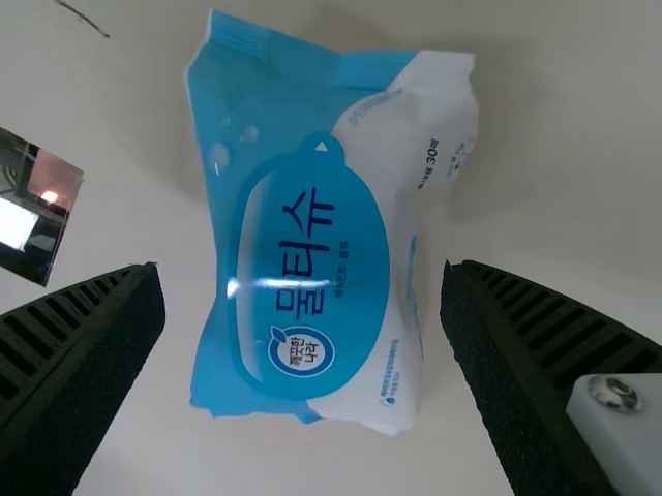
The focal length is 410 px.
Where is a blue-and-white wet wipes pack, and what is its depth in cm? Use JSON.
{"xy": [329, 149], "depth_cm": 11.4}
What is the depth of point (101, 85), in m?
0.161
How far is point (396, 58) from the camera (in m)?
0.124
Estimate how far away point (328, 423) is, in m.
0.192
